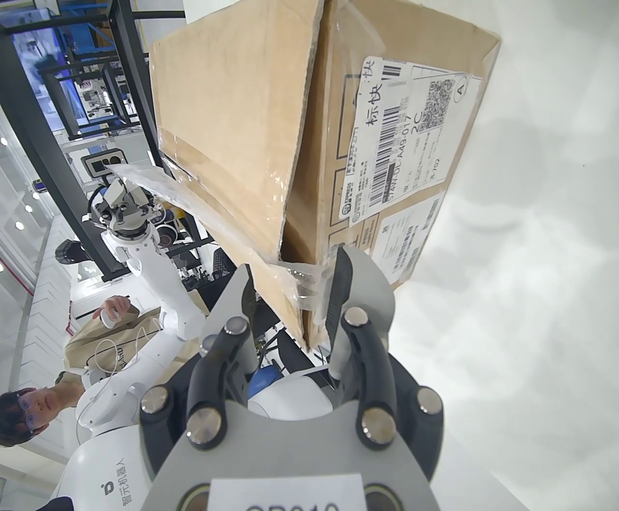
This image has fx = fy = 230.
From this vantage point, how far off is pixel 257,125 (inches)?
4.9 inches

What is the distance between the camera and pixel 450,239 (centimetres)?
23.3 centimetres

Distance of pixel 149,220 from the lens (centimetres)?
48.2 centimetres

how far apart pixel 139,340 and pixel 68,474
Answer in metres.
0.633 metres

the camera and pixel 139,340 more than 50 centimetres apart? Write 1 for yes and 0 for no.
1

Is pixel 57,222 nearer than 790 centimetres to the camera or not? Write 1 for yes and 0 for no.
1

